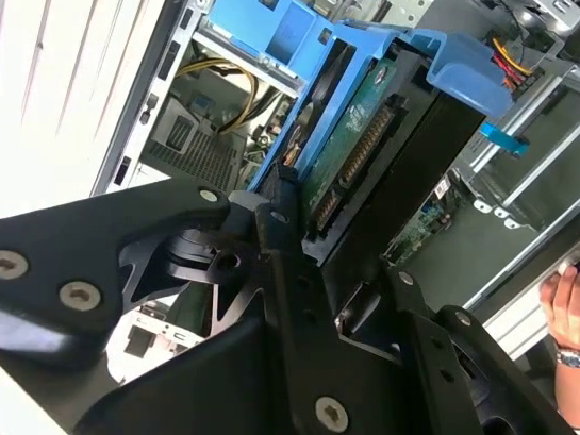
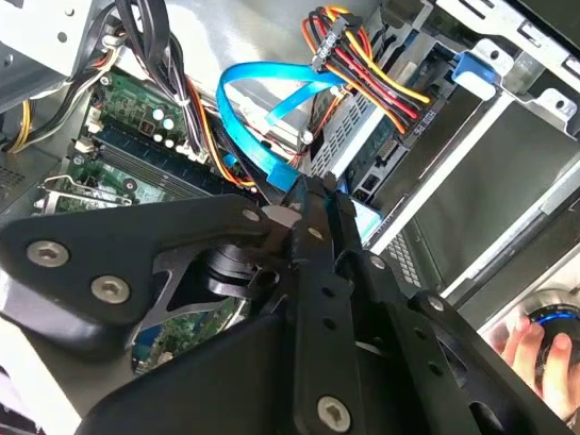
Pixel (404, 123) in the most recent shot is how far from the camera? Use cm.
17.4
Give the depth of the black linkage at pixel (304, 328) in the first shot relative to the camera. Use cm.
7.7
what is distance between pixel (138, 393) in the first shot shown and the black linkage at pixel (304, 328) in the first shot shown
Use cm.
3.0
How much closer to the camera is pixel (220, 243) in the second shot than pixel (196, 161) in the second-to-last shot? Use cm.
27.5
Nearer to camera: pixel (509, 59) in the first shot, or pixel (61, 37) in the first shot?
pixel (509, 59) in the first shot
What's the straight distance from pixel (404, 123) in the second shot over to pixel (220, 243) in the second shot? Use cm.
10.6
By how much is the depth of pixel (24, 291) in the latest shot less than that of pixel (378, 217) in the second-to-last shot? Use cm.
5.6
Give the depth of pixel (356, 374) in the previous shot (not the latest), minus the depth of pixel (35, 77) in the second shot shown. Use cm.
-12.8
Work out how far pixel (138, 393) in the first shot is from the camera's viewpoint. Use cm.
6.0
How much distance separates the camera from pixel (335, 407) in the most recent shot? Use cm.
6.4
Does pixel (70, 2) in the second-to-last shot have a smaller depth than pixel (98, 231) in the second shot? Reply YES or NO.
NO
